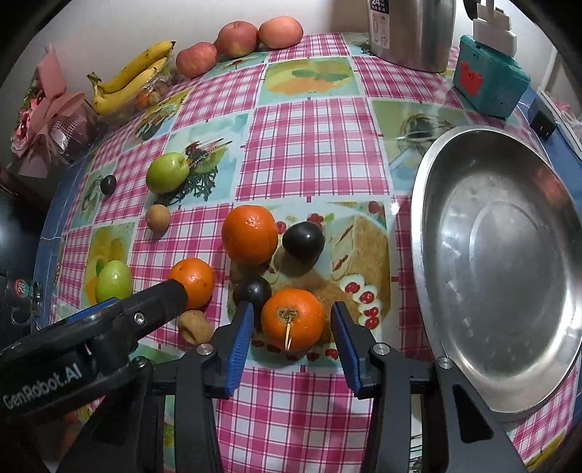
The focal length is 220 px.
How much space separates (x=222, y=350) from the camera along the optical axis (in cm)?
7.7

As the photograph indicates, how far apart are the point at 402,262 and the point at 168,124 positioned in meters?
0.33

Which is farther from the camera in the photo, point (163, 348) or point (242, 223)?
point (163, 348)

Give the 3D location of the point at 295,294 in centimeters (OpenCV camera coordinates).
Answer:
(0.3, 2.4, 11.9)

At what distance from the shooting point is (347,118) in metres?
0.18

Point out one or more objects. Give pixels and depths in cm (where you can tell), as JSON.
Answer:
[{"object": "desk", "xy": [310, 146], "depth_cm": 17.6}, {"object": "large orange", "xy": [248, 234], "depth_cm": 12.8}, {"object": "steel bowl", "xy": [505, 277]}, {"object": "dark plum", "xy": [252, 290], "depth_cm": 13.2}]

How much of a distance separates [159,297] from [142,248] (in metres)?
0.14

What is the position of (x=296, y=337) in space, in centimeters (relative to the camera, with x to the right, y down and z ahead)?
(0.3, 4.5, 10.9)

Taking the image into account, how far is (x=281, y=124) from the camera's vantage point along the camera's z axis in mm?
192

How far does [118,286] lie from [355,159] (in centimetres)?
23.1

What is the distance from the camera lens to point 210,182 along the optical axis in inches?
7.49

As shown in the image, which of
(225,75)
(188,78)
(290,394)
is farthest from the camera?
(188,78)

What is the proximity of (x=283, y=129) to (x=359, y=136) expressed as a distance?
0.236ft

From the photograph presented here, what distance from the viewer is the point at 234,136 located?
202mm

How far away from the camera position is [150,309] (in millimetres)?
80

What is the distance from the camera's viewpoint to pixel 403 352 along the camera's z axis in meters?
0.12

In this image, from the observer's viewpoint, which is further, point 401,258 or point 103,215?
point 103,215

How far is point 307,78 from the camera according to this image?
0.21 m
